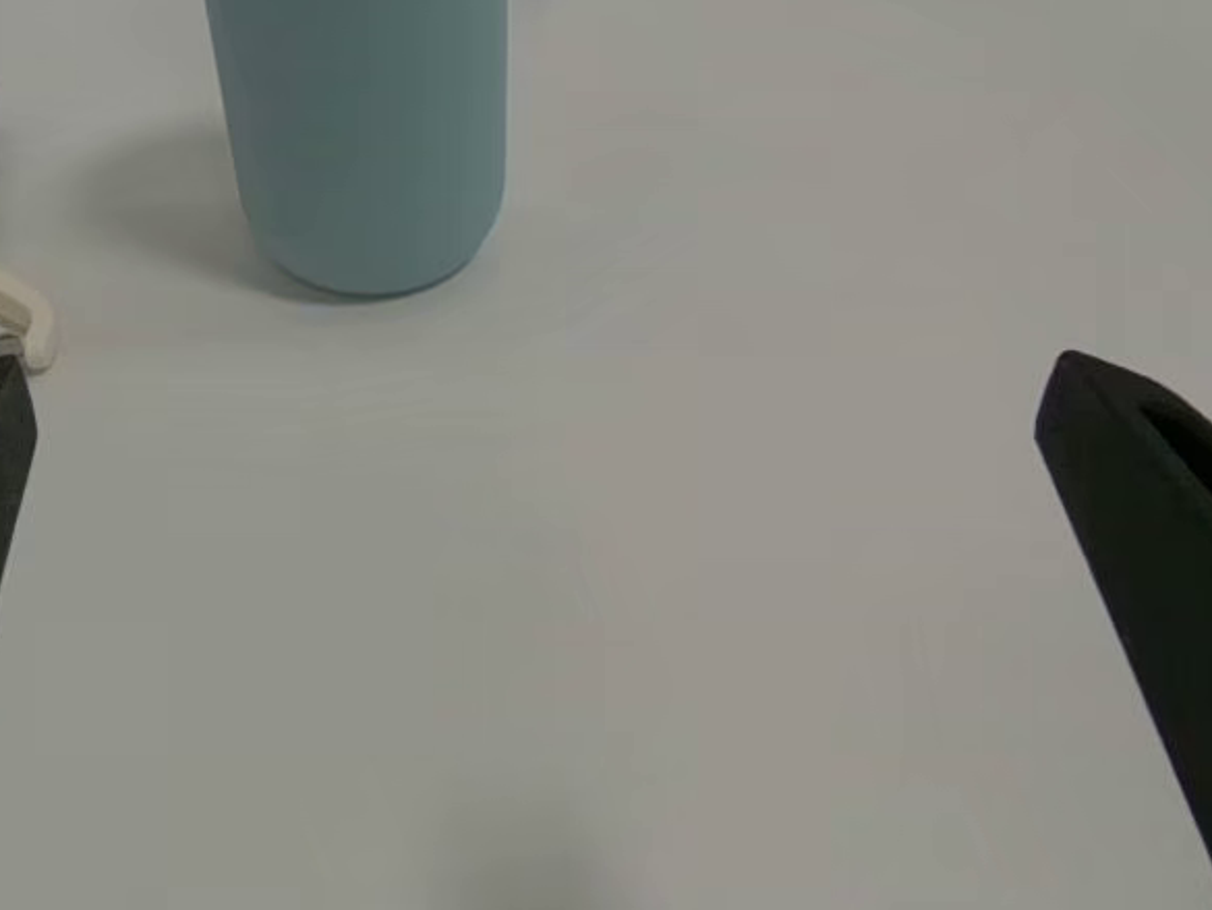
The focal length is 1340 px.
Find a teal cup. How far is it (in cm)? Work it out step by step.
Position in the image: (373, 48)
Endpoints: (213, 43), (503, 37)
Span in the image = sqrt((503 - 213)^2 + (43 - 37)^2) = 290 px
True span ≈ 6.5 cm
Distance from the camera = focal length * true span / span in the image = 1340 * 6.5 / 290 = 30.0 cm
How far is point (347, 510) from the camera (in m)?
0.279
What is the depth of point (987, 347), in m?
0.310
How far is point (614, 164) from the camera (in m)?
0.386
